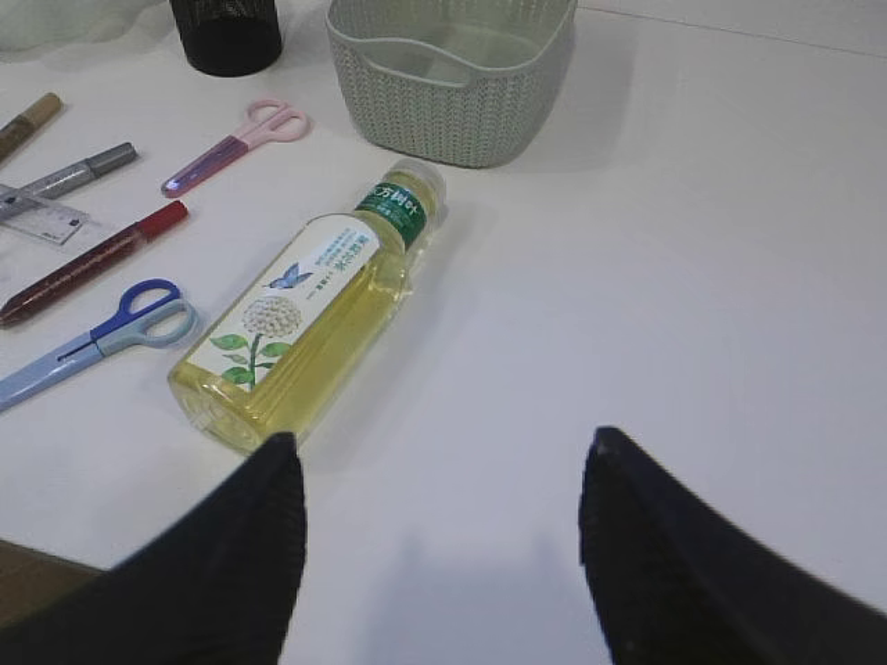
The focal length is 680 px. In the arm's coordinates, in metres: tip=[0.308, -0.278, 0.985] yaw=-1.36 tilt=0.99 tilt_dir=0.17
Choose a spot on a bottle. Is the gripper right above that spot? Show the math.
Bottle: at (312, 313)
Going straight down, the gripper lands at: (404, 626)
Offset right in the picture ≈ -0.049 m
Offset up in the picture ≈ 0.136 m
Picture right, in the arm's axes = (cos(yaw), sin(yaw)) = (cos(-1.36), sin(-1.36)) = (0.209, -0.978)
Picture up, in the arm's axes = (-sin(yaw), cos(yaw)) = (0.978, 0.209)
Move = offset right * picture right + offset up * picture up = -0.049 * (0.209, -0.978) + 0.136 * (0.978, 0.209) = (0.123, 0.076) m
New position = tip + move = (0.308, -0.278) + (0.123, 0.076) = (0.431, -0.202) m
Length of the move = sqrt(0.123^2 + 0.076^2) = 0.145 m
Lined up (within 0.02 m)? 0.145 >= 0.02, so no
